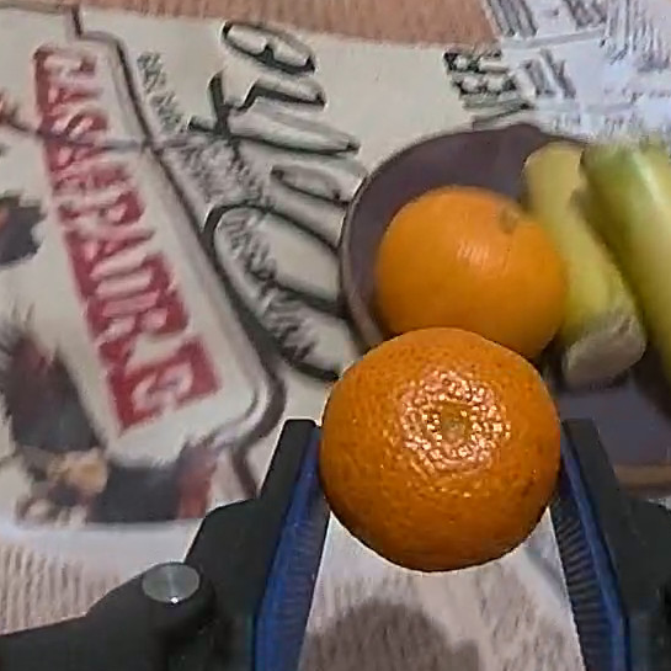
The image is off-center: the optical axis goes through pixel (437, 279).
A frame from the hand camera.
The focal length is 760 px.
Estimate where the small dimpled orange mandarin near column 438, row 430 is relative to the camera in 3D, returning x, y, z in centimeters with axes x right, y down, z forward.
(-0.1, 2.4, 10.0)
